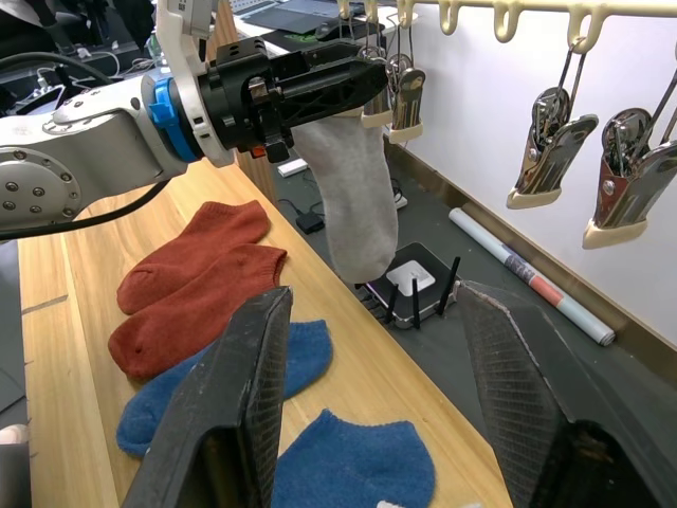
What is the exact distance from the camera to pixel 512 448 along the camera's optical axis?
7.2 cm

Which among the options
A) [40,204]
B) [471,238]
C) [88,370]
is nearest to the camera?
[40,204]

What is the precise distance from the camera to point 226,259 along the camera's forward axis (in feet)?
1.457

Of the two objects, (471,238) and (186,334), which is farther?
(471,238)

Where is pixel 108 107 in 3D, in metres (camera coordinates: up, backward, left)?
(0.081, -0.230, 0.129)

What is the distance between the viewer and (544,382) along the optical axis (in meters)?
0.062

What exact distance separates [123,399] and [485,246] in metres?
1.109

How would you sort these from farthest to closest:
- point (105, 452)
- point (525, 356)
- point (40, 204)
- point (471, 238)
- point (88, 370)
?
point (471, 238)
point (88, 370)
point (105, 452)
point (40, 204)
point (525, 356)

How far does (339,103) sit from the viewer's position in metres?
0.240

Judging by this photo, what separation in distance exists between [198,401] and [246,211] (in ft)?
1.503

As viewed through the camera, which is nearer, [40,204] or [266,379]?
[266,379]

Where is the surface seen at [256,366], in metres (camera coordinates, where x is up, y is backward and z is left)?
(-0.019, -0.067, 0.013)

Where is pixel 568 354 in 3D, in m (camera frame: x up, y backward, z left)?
(-0.016, -0.066, -0.037)

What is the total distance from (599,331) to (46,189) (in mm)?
1162

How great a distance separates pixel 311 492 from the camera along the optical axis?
0.903 ft

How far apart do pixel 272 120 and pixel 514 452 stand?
0.689ft

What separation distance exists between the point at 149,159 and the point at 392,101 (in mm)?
156

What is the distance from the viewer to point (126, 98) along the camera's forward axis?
9.10 inches

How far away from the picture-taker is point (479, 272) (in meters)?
1.209

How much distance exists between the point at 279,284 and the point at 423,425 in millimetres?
195

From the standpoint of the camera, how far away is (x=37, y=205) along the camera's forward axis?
23.3 centimetres

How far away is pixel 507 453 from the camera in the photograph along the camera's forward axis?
7.5 centimetres

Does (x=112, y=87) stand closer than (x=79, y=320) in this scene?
Yes
